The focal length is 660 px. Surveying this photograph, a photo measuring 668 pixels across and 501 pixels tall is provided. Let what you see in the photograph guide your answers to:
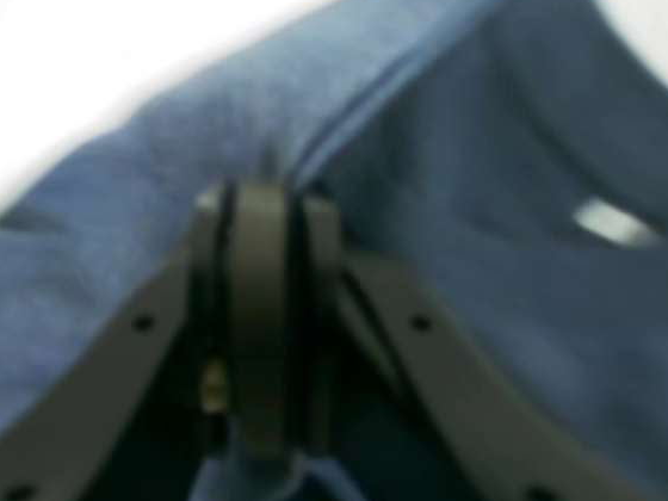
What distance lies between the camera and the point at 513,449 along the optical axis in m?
0.06

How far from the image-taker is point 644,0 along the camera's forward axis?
197 millimetres

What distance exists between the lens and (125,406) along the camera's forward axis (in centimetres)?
6.7

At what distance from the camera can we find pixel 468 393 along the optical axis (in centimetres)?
7.1

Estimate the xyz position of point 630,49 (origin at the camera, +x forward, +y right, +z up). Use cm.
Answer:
(19.4, 8.4, 5.7)

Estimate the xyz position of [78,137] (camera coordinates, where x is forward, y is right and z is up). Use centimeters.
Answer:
(28.9, -11.6, 5.1)

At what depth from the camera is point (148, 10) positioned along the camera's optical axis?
0.941ft

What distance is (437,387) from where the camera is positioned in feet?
0.24

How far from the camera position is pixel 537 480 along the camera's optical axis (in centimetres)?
6.0

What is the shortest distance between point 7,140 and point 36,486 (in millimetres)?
298

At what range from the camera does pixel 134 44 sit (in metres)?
0.29

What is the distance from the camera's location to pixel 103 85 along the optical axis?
0.949 ft

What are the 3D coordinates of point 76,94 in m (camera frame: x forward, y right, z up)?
(0.296, -0.119, 0.072)
